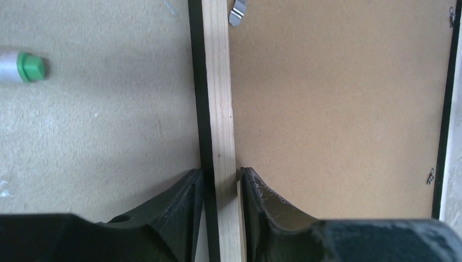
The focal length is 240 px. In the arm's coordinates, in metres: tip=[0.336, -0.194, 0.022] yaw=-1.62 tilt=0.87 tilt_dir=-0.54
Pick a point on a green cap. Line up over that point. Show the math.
Green cap: pixel (29, 63)
Spot straight below the gripper: (219, 171)
Offset right in the picture ≈ -0.091 m
Offset up in the picture ≈ 0.059 m
Picture right, in the arm's axes = (cos(yaw), sin(yaw)) = (cos(-1.62), sin(-1.62)) = (-0.049, -0.999)
Picture up, in the arm's axes = (-sin(yaw), cos(yaw)) = (0.999, -0.049)
Move = offset right * picture right + offset up * picture up = -0.091 * (-0.049, -0.999) + 0.059 * (0.999, -0.049) = (0.063, 0.088) m
Goal = tip + move = (0.336, -0.194) + (0.063, 0.088) = (0.399, -0.106) m
Length of the move = sqrt(0.063^2 + 0.088^2) = 0.108 m
Already lined up (within 0.02 m)? 0.108 >= 0.02, so no
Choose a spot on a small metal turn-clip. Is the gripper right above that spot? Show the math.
Small metal turn-clip: pixel (238, 11)
Spot straight below the gripper: (219, 171)
Offset right in the picture ≈ 0.014 m
Offset up in the picture ≈ 0.103 m
Picture right, in the arm's axes = (cos(yaw), sin(yaw)) = (cos(-1.62), sin(-1.62)) = (-0.049, -0.999)
Picture up, in the arm's axes = (-sin(yaw), cos(yaw)) = (0.999, -0.049)
Move = offset right * picture right + offset up * picture up = 0.014 * (-0.049, -0.999) + 0.103 * (0.999, -0.049) = (0.102, -0.019) m
Goal = tip + move = (0.336, -0.194) + (0.102, -0.019) = (0.438, -0.213) m
Length of the move = sqrt(0.102^2 + (-0.019)^2) = 0.104 m
Lined up (within 0.02 m)? 0.104 >= 0.02, so no
